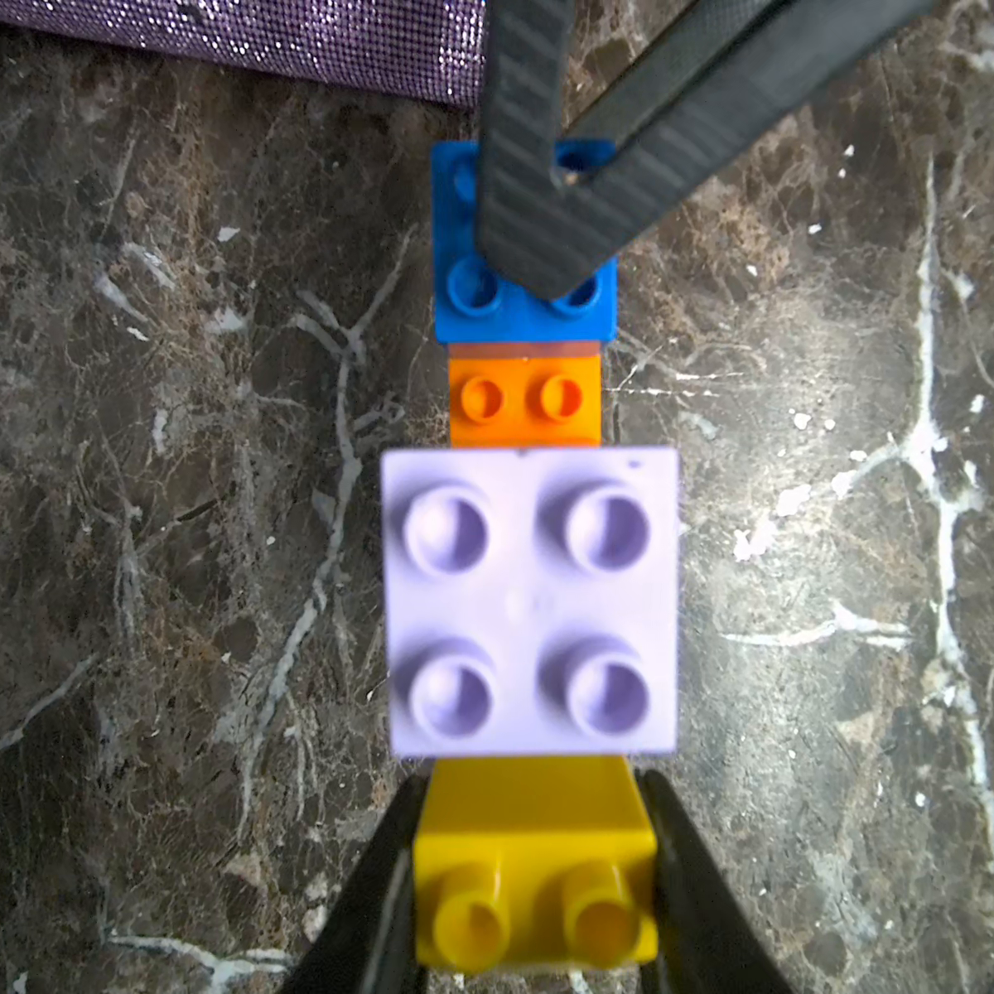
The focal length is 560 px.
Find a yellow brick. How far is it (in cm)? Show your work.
Position in the image: (533, 837)
Edges: (414, 867), (655, 860)
Apparent span = √((655 − 414)² + (867 − 860)²) = 241 px
Actual span ≈ 3.0 cm
Distance = focal length × actual span / apparent span = 560 × 3.0 / 241 = 7.0 cm
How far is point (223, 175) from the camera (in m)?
0.21
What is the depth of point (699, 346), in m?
0.21
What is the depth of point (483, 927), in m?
0.07
